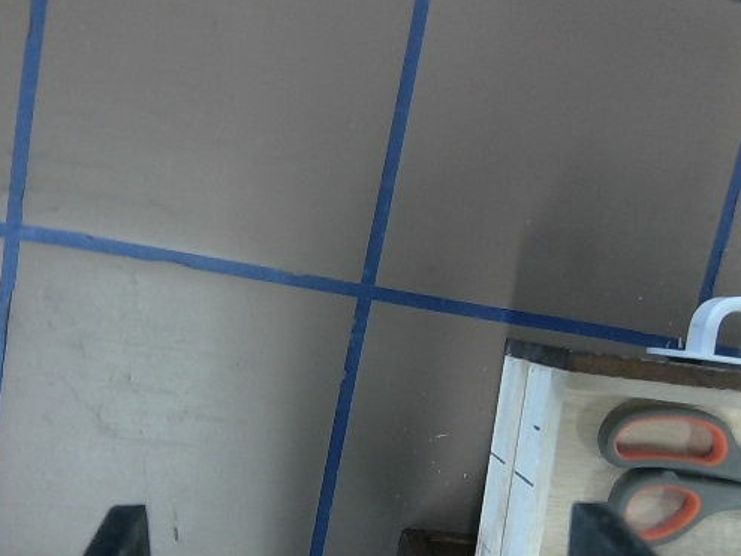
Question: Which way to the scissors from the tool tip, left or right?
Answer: Right

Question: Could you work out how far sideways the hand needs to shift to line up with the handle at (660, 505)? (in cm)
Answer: Right: 17.8 cm

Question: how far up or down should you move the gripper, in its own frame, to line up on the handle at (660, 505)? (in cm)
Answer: Down: 9.7 cm

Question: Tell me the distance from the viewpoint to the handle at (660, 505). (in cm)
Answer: 38.4 cm

